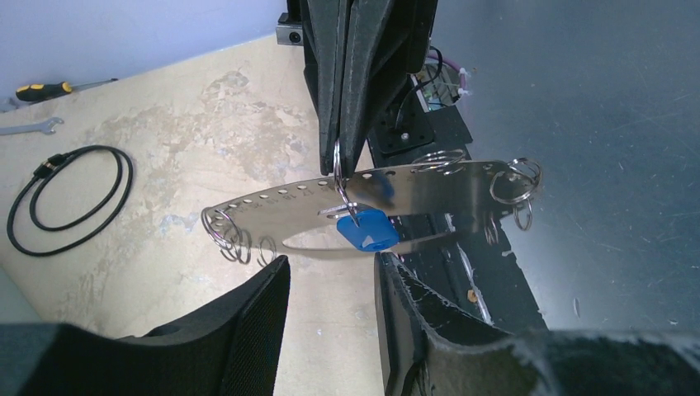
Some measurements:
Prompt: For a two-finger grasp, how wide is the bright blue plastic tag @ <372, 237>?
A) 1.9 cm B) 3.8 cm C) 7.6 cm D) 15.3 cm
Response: A

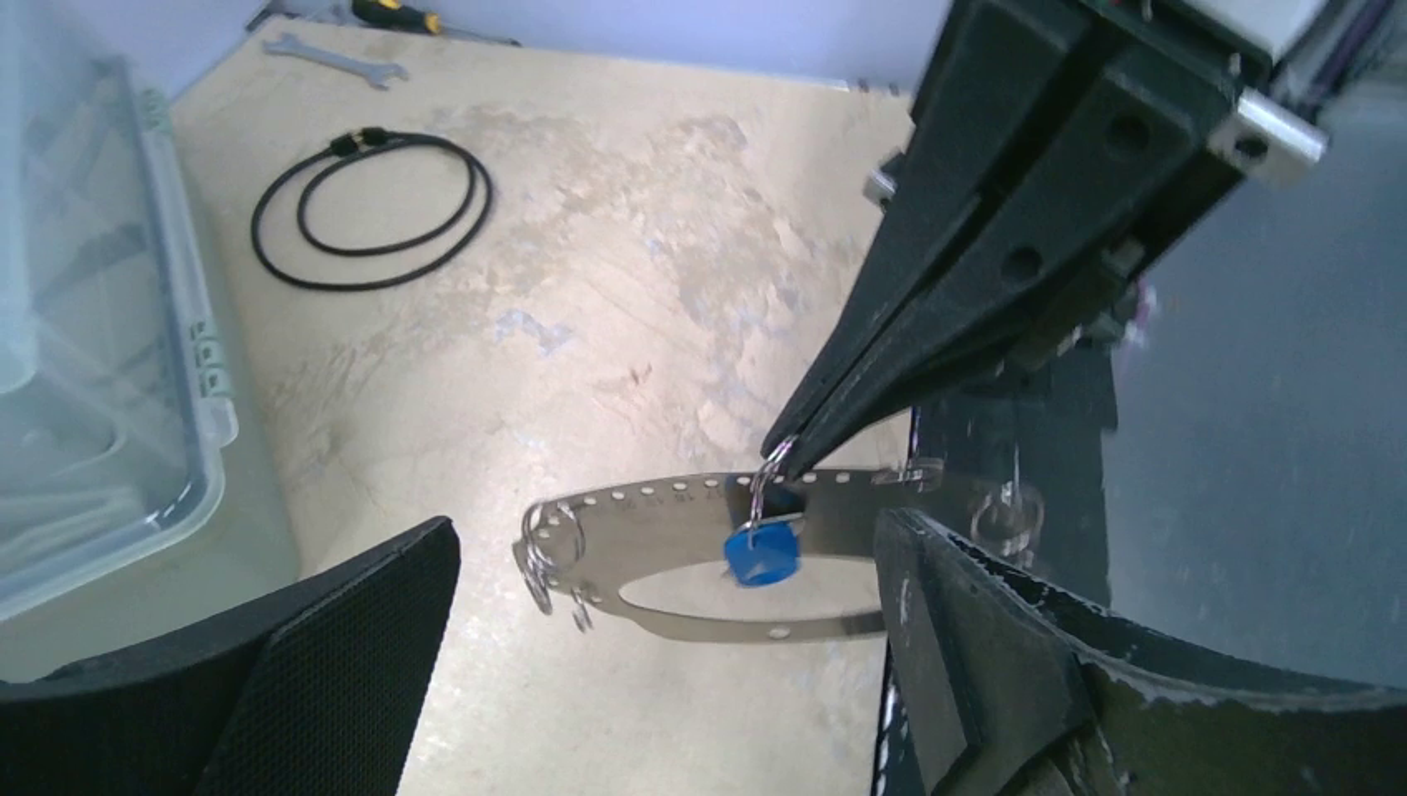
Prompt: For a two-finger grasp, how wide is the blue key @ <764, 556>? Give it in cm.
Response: 2.1 cm

